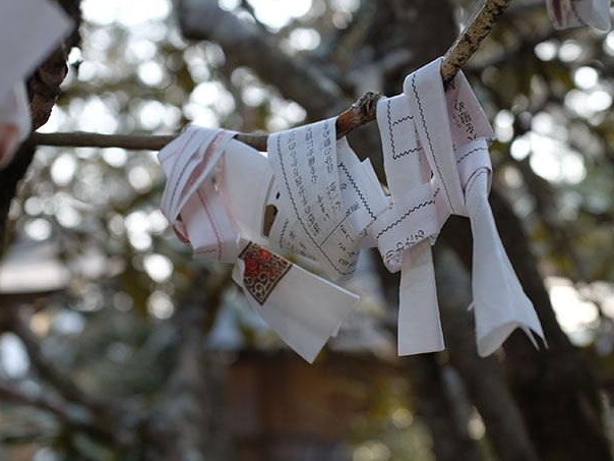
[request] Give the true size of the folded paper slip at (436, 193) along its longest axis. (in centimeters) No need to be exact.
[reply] Roughly 12 cm
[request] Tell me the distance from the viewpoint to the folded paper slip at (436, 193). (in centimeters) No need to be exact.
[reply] Roughly 51 cm
